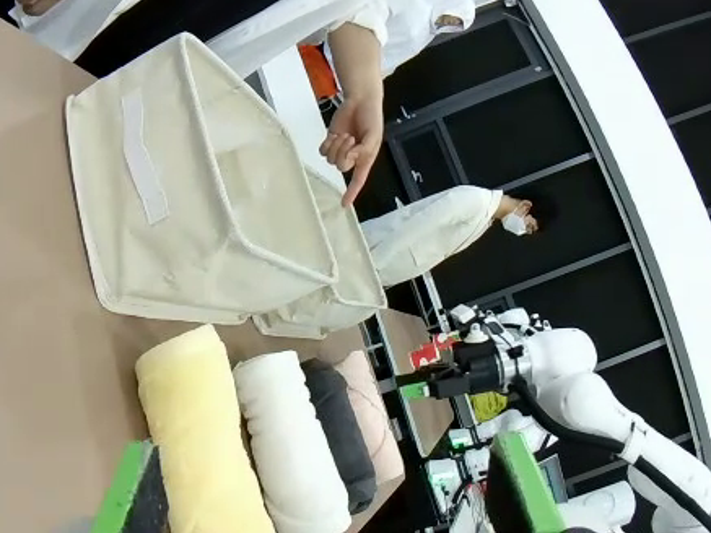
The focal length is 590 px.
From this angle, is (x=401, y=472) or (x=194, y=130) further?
(x=401, y=472)

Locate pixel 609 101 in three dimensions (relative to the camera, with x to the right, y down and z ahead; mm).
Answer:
(2030, -1318, 4286)

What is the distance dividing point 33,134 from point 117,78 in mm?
94

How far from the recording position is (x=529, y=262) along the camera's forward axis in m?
4.586

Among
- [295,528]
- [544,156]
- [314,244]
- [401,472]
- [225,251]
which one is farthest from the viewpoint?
[544,156]

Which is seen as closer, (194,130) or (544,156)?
(194,130)

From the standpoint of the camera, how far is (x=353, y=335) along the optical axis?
1227mm

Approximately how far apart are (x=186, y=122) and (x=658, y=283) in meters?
4.401

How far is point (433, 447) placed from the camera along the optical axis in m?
2.403

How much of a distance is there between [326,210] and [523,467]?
90.5 cm

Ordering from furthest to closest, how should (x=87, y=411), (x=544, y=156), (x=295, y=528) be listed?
1. (x=544, y=156)
2. (x=295, y=528)
3. (x=87, y=411)

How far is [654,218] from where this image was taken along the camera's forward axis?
4.087 m

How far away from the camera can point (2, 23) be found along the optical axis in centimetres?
43.3

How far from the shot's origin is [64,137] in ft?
1.578

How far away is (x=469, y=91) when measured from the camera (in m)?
4.720

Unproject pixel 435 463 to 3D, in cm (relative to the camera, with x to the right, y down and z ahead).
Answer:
(31.8, 76.6, 219.6)

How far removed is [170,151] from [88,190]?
0.087 meters

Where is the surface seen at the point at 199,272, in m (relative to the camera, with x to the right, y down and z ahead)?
(-0.125, 0.004, 0.459)

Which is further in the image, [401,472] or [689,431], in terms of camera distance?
[689,431]

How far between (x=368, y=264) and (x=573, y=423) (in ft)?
1.424

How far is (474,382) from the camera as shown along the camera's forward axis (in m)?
0.901

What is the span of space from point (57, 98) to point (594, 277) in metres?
4.497

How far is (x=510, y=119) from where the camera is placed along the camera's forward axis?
470.2 centimetres
